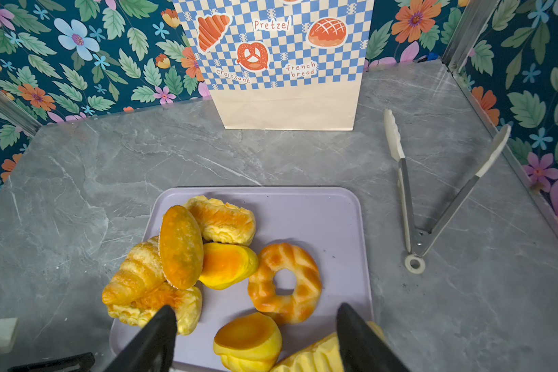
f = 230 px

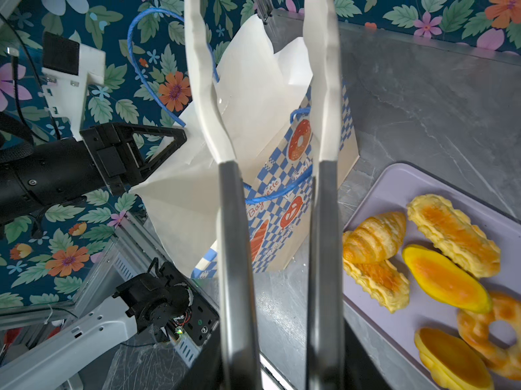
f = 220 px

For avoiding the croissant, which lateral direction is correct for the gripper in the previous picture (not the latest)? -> right
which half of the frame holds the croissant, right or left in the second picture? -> right
